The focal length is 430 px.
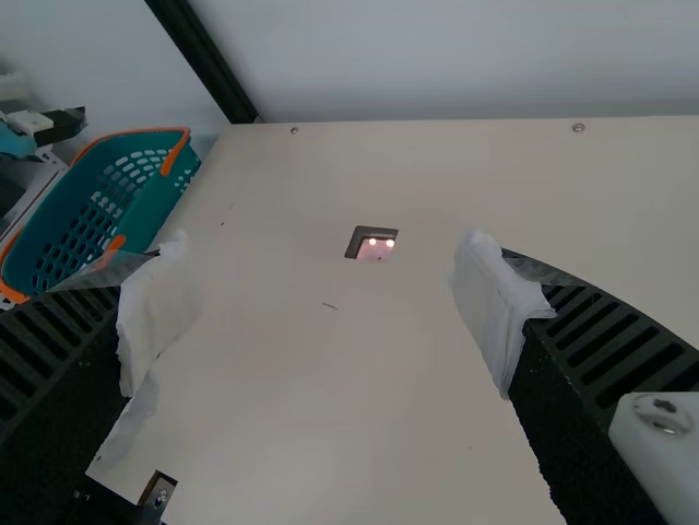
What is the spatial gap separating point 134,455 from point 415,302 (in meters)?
0.39

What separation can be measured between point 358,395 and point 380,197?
0.881 ft

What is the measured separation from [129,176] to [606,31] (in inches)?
33.57

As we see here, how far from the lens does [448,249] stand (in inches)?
20.17

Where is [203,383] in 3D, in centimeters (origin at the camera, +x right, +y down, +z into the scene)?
(-18.4, 15.2, 53.6)

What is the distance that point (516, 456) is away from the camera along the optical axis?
1.249 ft

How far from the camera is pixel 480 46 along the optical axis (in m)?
0.57

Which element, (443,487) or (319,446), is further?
(319,446)

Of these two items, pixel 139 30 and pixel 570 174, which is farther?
pixel 139 30

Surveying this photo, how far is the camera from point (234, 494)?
17.81 inches

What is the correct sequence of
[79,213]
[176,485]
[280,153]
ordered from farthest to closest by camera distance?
1. [79,213]
2. [280,153]
3. [176,485]

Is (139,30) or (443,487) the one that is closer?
(443,487)

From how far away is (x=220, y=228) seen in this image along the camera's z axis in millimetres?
673

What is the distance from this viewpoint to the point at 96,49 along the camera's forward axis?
84.0 cm

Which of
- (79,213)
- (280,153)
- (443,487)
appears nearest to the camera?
(443,487)

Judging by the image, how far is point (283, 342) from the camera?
1.729 feet

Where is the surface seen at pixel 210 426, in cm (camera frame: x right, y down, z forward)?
(-16.6, 19.3, 50.3)

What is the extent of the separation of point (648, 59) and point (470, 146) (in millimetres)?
223

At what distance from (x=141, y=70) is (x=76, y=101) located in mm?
312

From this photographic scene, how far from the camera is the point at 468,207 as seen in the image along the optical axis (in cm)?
53.4

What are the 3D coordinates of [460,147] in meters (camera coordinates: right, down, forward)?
(0.151, -0.157, 0.588)

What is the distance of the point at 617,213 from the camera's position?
0.46 meters

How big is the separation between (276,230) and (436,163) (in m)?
0.24
